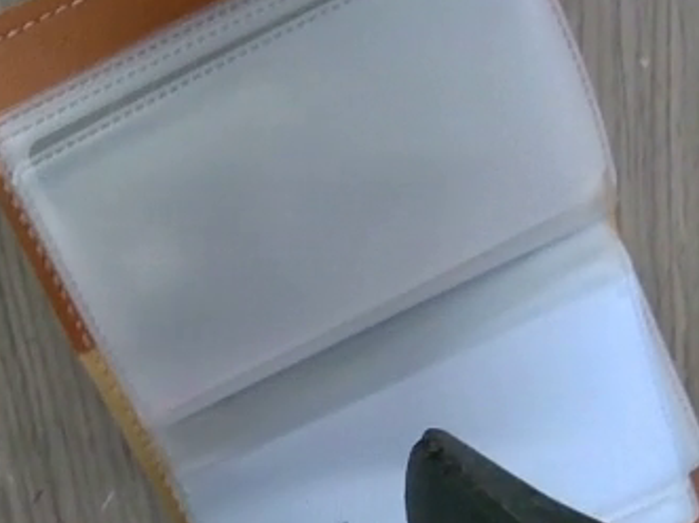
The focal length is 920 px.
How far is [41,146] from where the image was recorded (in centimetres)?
14.3

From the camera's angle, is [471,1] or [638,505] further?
[638,505]

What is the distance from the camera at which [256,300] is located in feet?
0.527

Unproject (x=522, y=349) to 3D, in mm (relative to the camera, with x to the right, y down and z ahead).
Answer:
(32, 17, 180)

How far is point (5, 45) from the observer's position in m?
0.146

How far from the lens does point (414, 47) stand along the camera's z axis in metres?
0.158

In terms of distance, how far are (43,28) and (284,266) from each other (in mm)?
56

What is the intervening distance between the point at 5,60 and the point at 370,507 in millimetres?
105

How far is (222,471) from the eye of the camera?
16.6cm

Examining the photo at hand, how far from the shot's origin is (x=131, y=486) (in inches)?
6.85

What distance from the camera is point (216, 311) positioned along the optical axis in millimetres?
159

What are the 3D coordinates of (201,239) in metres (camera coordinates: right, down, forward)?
(-0.025, -0.004, 0.155)

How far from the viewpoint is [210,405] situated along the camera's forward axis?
163 millimetres

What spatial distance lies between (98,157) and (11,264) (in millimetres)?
29

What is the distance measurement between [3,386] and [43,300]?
18 mm

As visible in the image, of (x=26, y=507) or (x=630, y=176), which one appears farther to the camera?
(x=630, y=176)

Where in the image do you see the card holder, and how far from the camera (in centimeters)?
(343, 241), 16.3 centimeters
